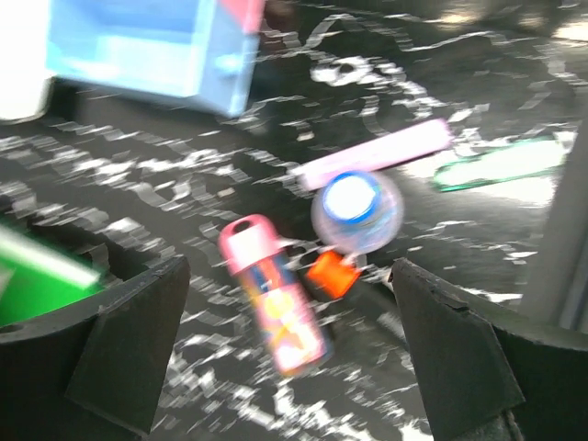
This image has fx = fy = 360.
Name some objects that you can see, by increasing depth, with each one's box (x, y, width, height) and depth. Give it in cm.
- clear bottle with blue cap: [311, 171, 93, 83], 18.6 cm
- green translucent tube: [433, 137, 134, 55], 25.4 cm
- pink marker: [289, 119, 163, 72], 27.0 cm
- light blue plastic bin: [47, 0, 212, 117], 27.7 cm
- orange plastic block: [307, 251, 53, 49], 29.4 cm
- white container: [0, 0, 51, 124], 35.9 cm
- green translucent tube: [0, 225, 101, 101], 39.3 cm

